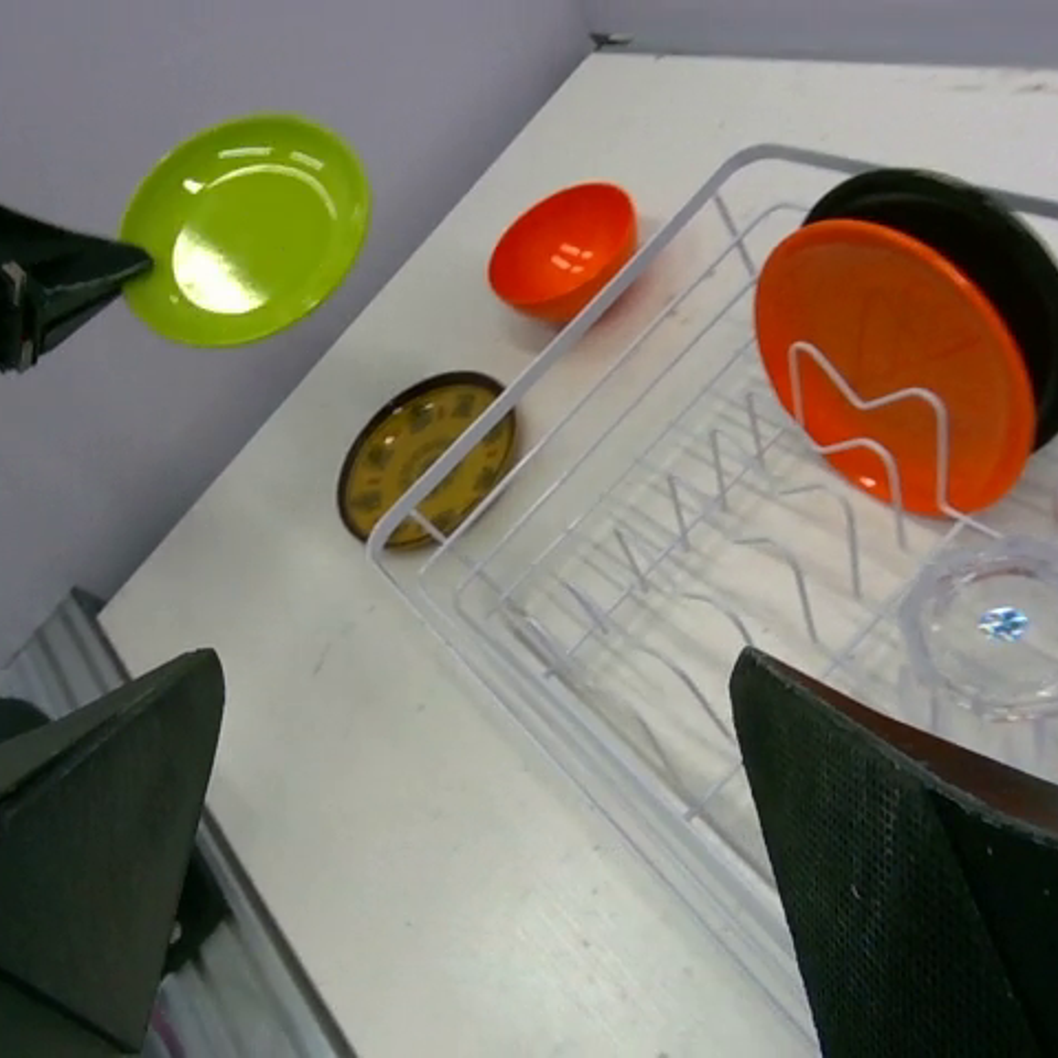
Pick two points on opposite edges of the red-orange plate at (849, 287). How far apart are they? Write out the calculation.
Actual size ≈ 14.5 cm
Edge pixels: (765, 267), (1026, 458)
Apparent size = √((1026 − 765)² + (458 − 267)²) = 323 px
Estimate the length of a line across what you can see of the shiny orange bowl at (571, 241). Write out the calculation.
Actual size ≈ 11.0 cm
Edge pixels: (509, 303), (623, 189)
Apparent size = √((623 − 509)² + (303 − 189)²) = 161 px
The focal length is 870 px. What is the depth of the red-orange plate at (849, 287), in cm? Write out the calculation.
Distance = focal length × actual size / apparent size = 870 × 14.5 / 323 = 39.1 cm
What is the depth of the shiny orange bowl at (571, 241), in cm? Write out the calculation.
Distance = focal length × actual size / apparent size = 870 × 11.0 / 161 = 59.4 cm
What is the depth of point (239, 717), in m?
0.606
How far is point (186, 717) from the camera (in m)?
0.129
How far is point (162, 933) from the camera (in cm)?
12.0
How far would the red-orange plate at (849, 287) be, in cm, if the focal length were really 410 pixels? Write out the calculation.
Distance = focal length × actual size / apparent size = 410 × 14.5 / 323 = 18.4 cm
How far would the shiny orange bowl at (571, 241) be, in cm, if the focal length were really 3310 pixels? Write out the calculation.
Distance = focal length × actual size / apparent size = 3310 × 11.0 / 161 = 226.1 cm
